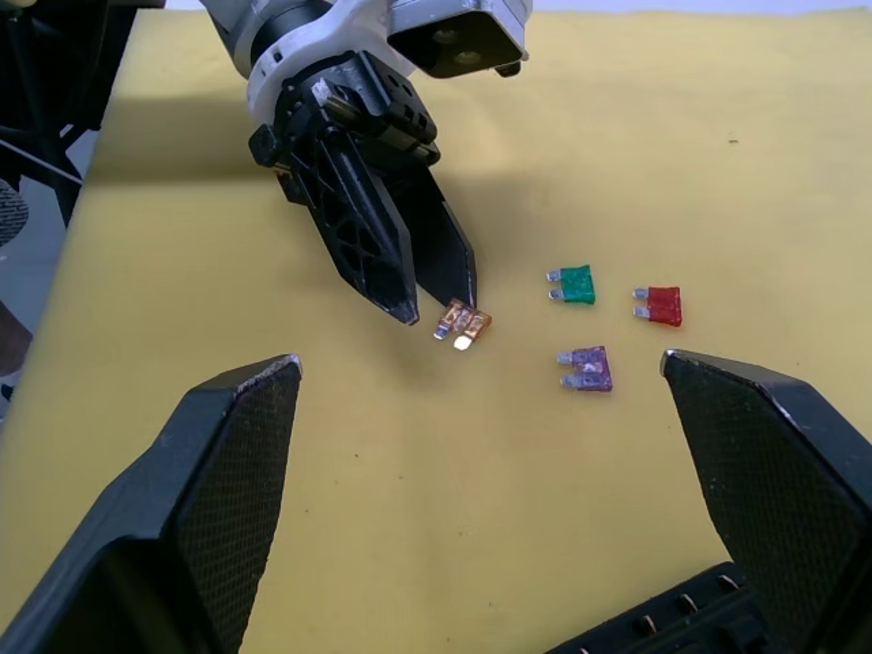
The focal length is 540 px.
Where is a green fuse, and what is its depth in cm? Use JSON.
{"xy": [577, 282], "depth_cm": 23.1}
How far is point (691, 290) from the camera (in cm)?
24.3
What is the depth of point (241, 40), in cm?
22.1
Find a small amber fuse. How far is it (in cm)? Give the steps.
Position in the image: (461, 319)
Endpoints: (443, 316), (480, 336)
Apparent size = sqrt((480 - 443)^2 + (336 - 316)^2) = 42 px
Physical size: about 1.7 cm
Distance = focal length * physical size / apparent size = 540 * 1.7 / 42 = 21.9 cm
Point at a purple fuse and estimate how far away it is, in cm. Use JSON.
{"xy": [592, 375], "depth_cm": 20.2}
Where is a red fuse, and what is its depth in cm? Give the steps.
Position in the image: (661, 307)
Endpoints: (636, 307), (680, 307)
Apparent size = 680 - 636 = 44 px
Physical size: about 1.7 cm
Distance = focal length * physical size / apparent size = 540 * 1.7 / 44 = 20.9 cm
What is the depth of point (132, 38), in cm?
34.4
